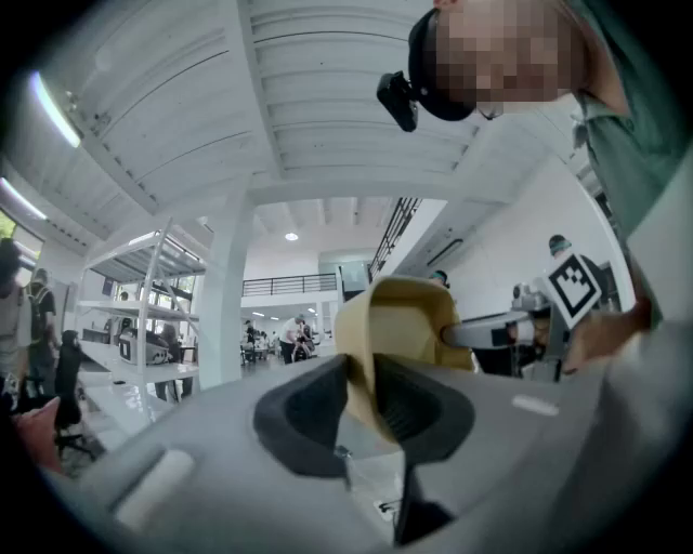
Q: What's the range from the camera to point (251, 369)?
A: 3.49 metres
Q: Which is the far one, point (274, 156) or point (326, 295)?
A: Point (326, 295)
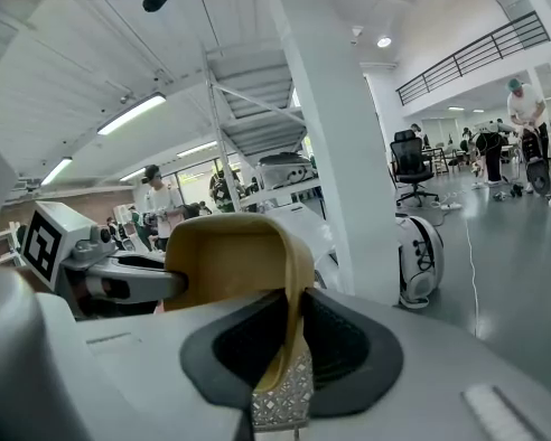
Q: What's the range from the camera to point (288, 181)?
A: 1.19 metres
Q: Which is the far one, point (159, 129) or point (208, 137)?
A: Point (208, 137)
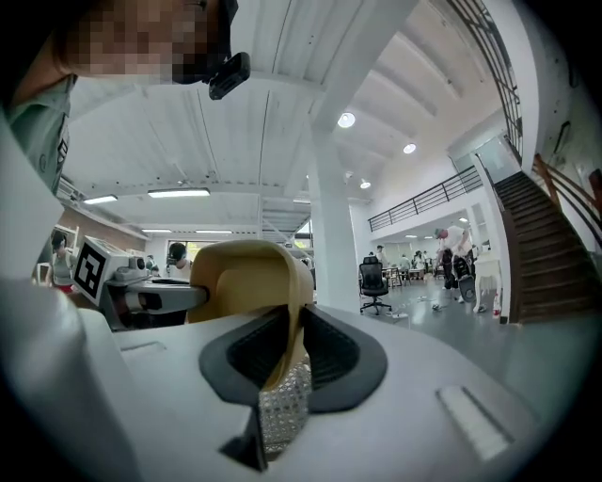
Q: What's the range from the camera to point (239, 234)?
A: 4.91 metres
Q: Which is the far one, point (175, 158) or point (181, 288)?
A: Point (175, 158)
